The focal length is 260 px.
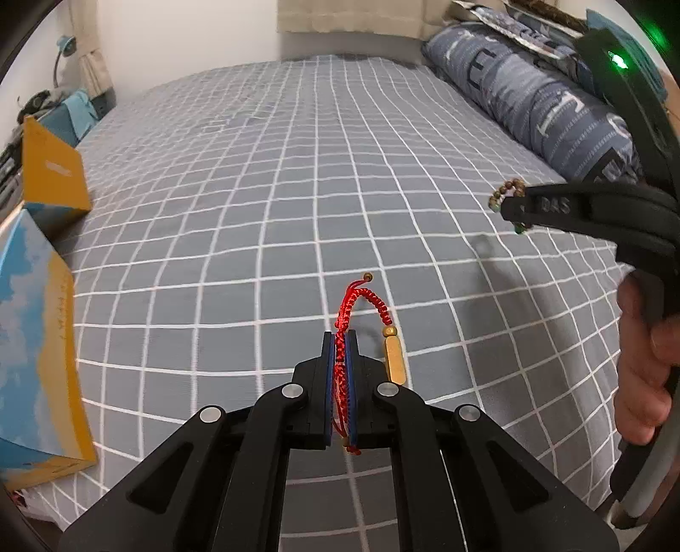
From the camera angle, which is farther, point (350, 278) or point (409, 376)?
point (350, 278)

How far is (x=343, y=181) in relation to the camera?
0.300 metres

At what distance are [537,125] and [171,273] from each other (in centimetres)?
74.4

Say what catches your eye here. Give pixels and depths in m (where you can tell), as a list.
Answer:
- wooden bead bracelet (506, 188)
- red braided cord bracelet (374, 299)
- grey checked bedsheet (254, 212): 0.258 m

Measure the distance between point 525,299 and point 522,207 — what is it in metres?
0.102

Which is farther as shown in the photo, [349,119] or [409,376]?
[349,119]

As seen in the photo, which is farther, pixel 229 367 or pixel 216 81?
pixel 216 81

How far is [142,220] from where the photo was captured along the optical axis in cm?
25.6

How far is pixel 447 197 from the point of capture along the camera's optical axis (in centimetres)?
28.6

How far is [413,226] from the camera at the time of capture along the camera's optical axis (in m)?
0.250

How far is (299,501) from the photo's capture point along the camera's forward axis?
0.363 feet

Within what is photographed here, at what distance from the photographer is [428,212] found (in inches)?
10.45

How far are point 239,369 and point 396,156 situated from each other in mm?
349

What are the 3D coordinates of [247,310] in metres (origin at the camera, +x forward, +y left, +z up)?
(0.188, 0.068, -0.024)

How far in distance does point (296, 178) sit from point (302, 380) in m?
0.275

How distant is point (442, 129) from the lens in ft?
1.517

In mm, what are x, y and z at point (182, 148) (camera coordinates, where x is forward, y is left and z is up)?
(393, 299, 250)

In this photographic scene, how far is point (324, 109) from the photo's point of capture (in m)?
0.505
